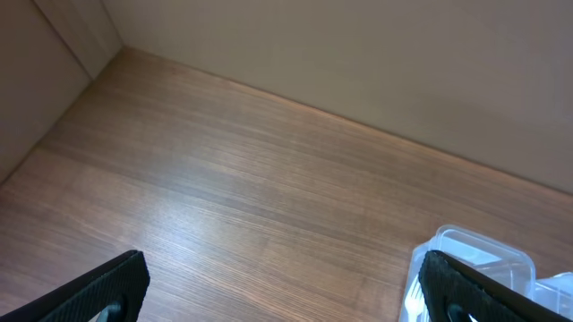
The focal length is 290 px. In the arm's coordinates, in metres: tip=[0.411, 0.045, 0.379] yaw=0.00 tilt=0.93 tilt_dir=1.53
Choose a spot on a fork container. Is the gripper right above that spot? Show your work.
Fork container: at (484, 250)
Spot straight below the gripper: (273, 298)
Error right in the picture ~ 0.306 m
Error up in the picture ~ 0.062 m
Picture right, in the arm's axes = (cos(yaw), sin(yaw)) = (cos(0.00), sin(0.00)) = (1.000, 0.000)
Picture up, in the arm's axes = (-sin(yaw), cos(yaw)) = (0.000, 1.000)
Move = error right * picture right + error up * picture up = 0.306 * (1.000, 0.000) + 0.062 * (0.000, 1.000) = (0.306, 0.062) m
Target = tip + move = (0.411, 0.045) + (0.306, 0.062) = (0.717, 0.107) m
Length of the move = sqrt(0.306**2 + 0.062**2) = 0.312 m
Lined up (within 0.02 m)? 0.312 >= 0.02, so no
